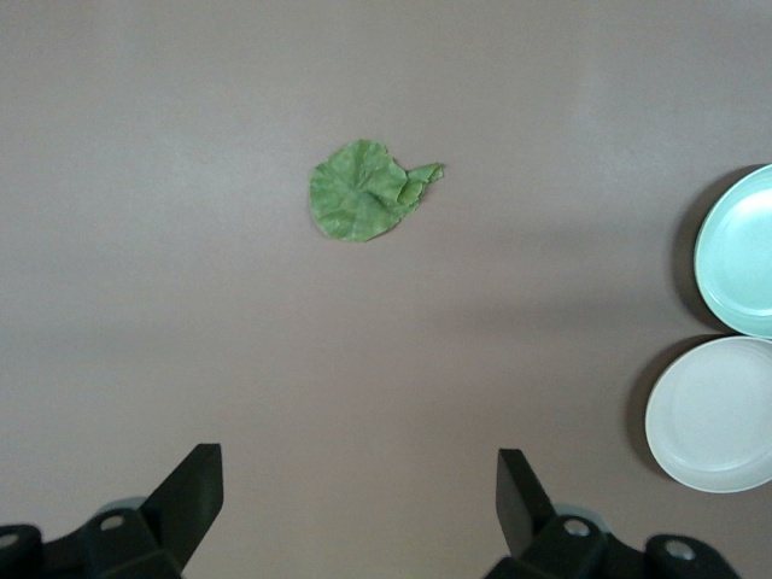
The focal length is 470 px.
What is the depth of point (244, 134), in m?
0.52
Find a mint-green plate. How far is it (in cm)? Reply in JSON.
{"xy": [742, 249], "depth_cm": 52.6}
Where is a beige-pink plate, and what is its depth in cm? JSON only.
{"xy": [714, 416], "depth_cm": 56.2}
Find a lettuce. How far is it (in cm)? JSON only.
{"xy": [362, 194], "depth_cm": 52.8}
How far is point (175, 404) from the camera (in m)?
0.58
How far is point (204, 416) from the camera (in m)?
0.59
